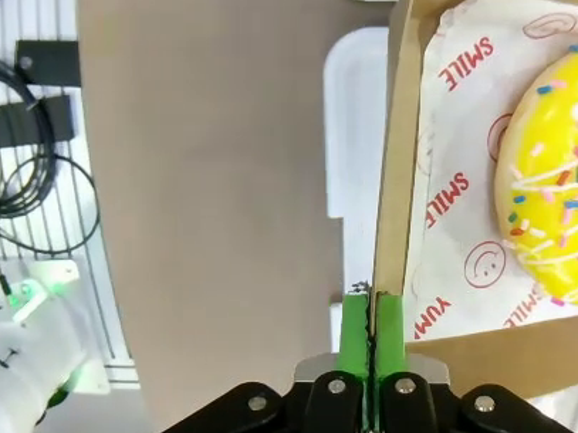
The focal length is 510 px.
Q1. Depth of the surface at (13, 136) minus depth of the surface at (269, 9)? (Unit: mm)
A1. 175

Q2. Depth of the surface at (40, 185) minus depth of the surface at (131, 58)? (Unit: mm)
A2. 186

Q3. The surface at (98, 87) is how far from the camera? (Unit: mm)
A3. 484

